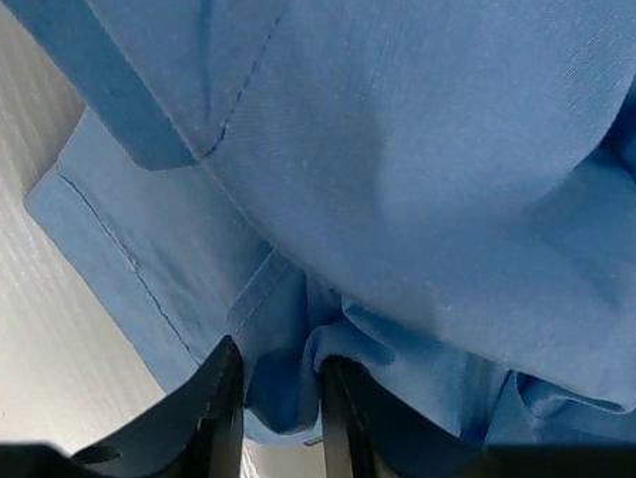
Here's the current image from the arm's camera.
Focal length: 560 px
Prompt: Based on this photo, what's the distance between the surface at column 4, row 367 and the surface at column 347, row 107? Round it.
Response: around 0.19 meters

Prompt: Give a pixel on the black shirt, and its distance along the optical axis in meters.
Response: not in view

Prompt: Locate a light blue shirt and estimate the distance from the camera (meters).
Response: column 440, row 172, 0.10 meters

